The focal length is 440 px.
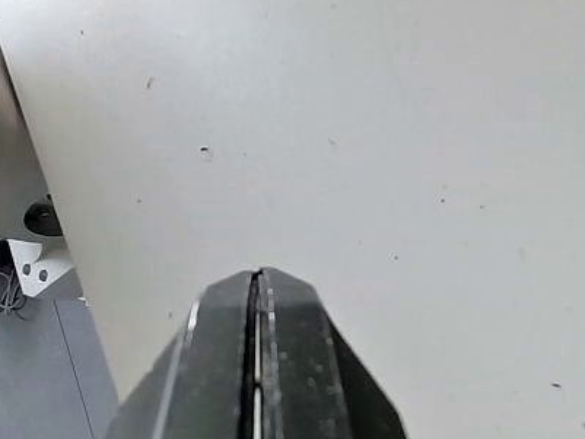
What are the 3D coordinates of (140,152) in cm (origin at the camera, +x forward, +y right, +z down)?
(18.1, -6.3, -2.8)

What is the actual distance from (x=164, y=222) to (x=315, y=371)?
126mm

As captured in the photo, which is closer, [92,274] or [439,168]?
[439,168]

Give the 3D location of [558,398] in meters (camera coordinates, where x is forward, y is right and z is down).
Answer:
(0.117, 0.068, 0.047)

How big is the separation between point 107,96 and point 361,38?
0.111m

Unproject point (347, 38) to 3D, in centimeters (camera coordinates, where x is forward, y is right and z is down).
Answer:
(16.3, 1.9, -6.3)

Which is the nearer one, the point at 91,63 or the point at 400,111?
the point at 400,111

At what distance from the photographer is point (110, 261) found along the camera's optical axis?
0.580 ft

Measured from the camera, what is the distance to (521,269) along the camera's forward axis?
0.129 metres

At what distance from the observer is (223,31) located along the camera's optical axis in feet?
0.598

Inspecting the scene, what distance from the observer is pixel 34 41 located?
21.9cm

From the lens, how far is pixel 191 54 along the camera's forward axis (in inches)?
7.27

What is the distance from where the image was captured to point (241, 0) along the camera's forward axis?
0.600ft

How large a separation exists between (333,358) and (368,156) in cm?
9.8

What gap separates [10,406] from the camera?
109.0 centimetres

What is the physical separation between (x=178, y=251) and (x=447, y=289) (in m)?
0.096

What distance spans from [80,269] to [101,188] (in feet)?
0.116

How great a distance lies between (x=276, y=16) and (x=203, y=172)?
0.066 m

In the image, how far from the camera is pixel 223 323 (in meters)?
0.069

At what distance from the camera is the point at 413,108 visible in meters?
0.148
